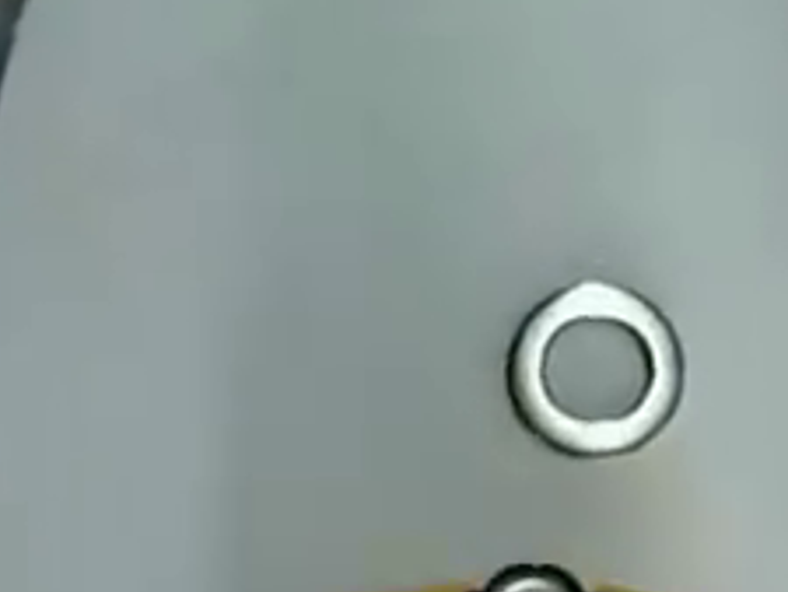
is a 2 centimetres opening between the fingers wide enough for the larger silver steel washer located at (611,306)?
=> No
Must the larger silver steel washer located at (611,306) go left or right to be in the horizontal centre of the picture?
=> Left
